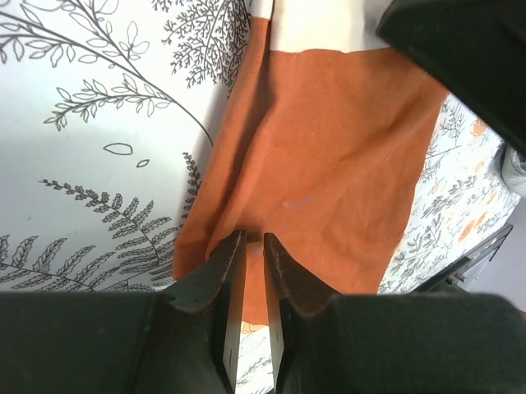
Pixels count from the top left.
Fingertips to the rust cloth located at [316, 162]: how far? Give it in cm. Roughly is fine.
Answer: 5 cm
